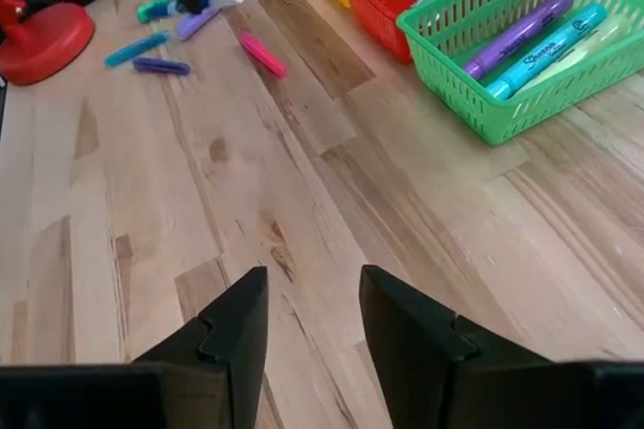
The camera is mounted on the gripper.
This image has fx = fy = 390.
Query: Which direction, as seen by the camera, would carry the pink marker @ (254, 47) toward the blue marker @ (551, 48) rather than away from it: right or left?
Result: Right
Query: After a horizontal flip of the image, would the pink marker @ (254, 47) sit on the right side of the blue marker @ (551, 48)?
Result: Yes
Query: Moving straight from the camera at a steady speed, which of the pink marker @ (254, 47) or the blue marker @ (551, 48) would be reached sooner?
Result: The blue marker
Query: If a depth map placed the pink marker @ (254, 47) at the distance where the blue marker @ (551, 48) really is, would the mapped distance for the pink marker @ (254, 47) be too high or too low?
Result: Too low
